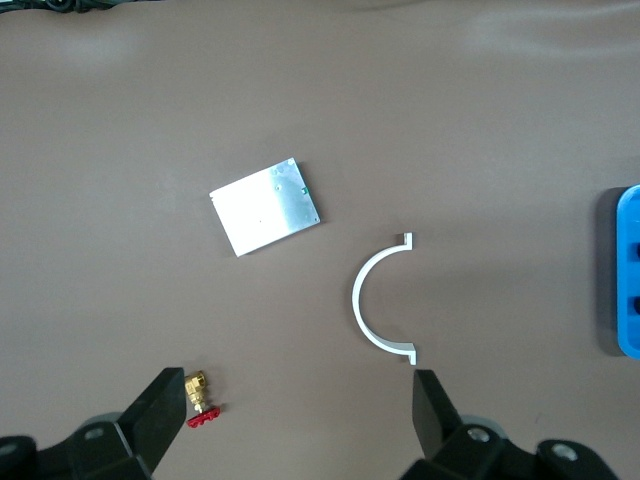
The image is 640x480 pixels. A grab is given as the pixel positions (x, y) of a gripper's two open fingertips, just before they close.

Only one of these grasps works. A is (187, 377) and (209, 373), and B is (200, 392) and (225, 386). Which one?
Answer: A

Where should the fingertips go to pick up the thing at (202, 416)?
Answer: [[190, 396], [211, 395]]

